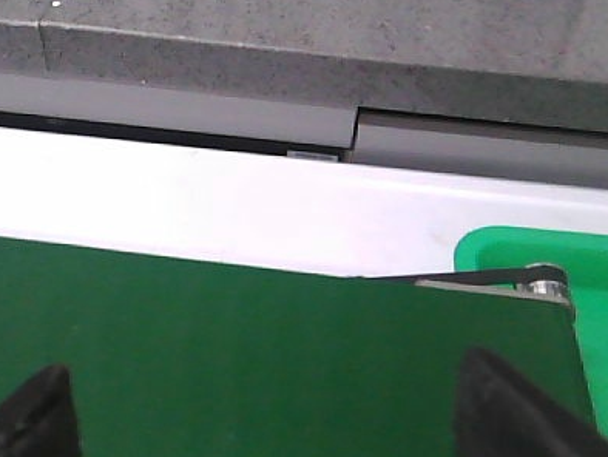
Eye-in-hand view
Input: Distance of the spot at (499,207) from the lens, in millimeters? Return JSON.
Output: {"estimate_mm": 554}
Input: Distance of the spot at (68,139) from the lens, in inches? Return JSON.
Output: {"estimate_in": 22.1}
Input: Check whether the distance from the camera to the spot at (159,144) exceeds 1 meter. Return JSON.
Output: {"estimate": false}
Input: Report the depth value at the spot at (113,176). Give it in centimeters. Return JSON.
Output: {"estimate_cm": 53.8}
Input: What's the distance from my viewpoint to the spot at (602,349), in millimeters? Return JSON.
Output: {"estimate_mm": 464}
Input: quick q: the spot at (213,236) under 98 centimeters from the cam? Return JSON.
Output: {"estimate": true}
